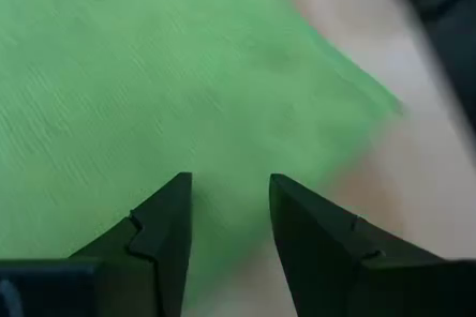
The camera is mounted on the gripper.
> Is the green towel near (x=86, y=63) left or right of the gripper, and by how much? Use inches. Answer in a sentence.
For the fingers to line up with the green towel near (x=86, y=63), the hand should shift 1.9 inches to the left.
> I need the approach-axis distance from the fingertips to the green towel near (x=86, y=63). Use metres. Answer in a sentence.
The approach depth from the fingertips to the green towel near (x=86, y=63) is about 0.021 metres.
